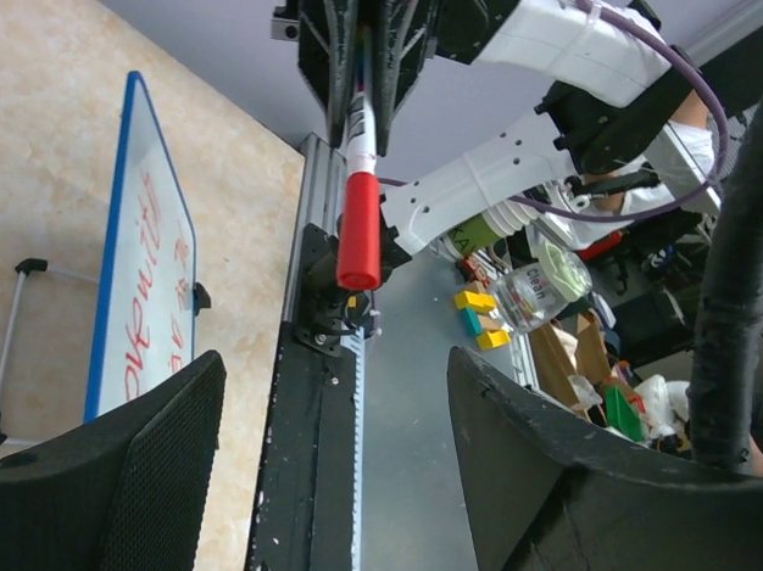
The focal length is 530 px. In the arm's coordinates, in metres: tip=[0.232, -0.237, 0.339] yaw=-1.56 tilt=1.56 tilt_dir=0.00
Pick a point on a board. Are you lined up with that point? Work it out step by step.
Board: at (143, 286)
Spot straight below the gripper: (29, 562)
Offset right in the image ≈ -0.016 m, after correcting for the viewing angle (in raw pixels, the point is right of the landing spot)
Offset up in the image ≈ 0.138 m
Image right, in the arm's axes = (cos(yaw), sin(yaw)) = (cos(-1.56), sin(-1.56)) = (0.011, -1.000)
Image up, in the arm's axes = (-sin(yaw), cos(yaw)) = (1.000, 0.011)
Move = offset right * image right + offset up * image up = -0.016 * (0.011, -1.000) + 0.138 * (1.000, 0.011) = (0.138, 0.018) m
Target = tip + move = (0.232, -0.237) + (0.138, 0.018) = (0.370, -0.219) m
Distance to move = sqrt(0.138^2 + 0.018^2) = 0.139 m
Lined up (within 0.02 m)? 0.139 >= 0.02, so no
